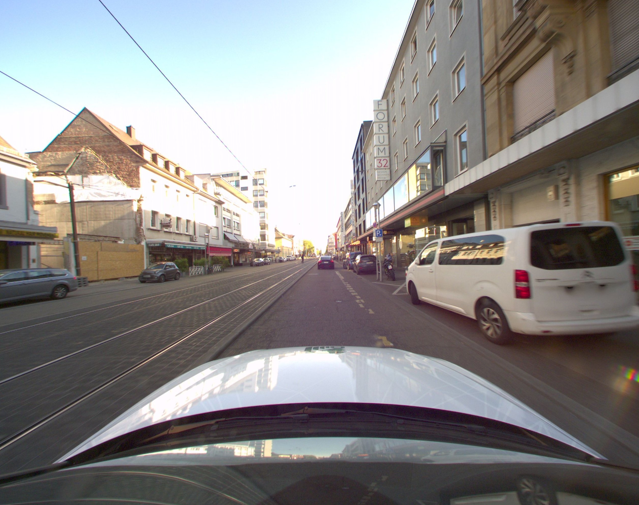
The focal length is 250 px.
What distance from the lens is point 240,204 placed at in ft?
162

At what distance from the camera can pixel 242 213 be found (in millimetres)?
51565

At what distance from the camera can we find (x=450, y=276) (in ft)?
17.0

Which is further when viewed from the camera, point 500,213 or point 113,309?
point 500,213

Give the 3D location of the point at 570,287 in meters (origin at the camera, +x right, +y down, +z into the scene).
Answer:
(3.58, 0.50, 3.47)

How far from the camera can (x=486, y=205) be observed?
9.48m

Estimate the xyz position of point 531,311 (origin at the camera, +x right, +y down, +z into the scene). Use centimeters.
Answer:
(309, 85, 355)

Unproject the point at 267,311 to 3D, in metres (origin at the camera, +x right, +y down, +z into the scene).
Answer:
(-1.45, 1.61, 6.85)

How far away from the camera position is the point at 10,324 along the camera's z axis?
6159mm

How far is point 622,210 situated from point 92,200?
3262cm

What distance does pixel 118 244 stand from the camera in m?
19.8

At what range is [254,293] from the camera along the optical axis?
10010 millimetres

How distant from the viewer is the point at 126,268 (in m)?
20.5

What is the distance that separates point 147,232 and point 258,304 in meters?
21.4

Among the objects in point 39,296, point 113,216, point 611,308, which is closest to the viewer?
point 611,308

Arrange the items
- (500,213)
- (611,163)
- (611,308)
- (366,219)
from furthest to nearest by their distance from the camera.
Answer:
(366,219) > (500,213) > (611,163) > (611,308)

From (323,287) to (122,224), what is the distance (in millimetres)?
21037

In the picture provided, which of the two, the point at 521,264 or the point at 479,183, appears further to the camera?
the point at 479,183

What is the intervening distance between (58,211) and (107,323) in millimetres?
25359

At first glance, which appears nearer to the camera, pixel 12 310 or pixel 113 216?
pixel 12 310

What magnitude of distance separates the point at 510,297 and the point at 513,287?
16 cm

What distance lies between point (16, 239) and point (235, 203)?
116 ft

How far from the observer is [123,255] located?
2027 centimetres
